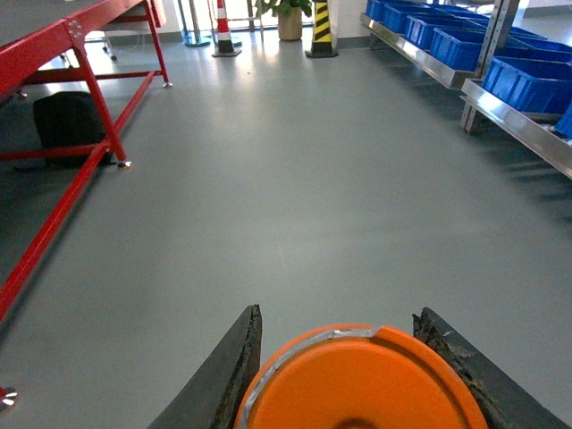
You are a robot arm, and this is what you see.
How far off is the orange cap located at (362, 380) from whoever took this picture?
66 millimetres.
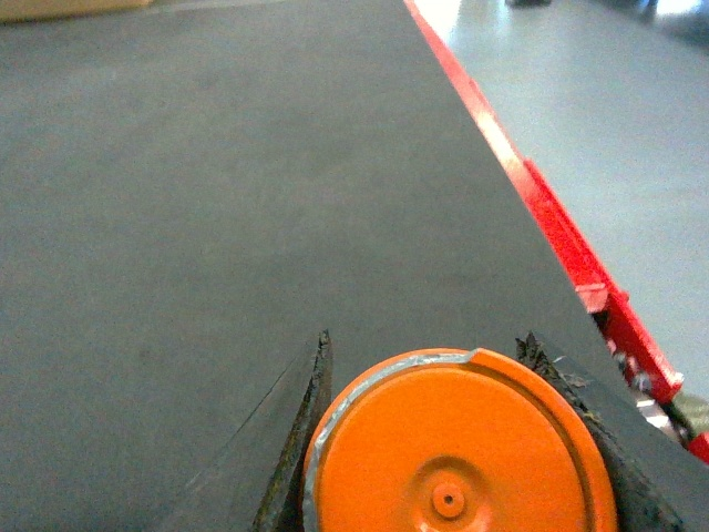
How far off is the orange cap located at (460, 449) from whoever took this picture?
66 millimetres.
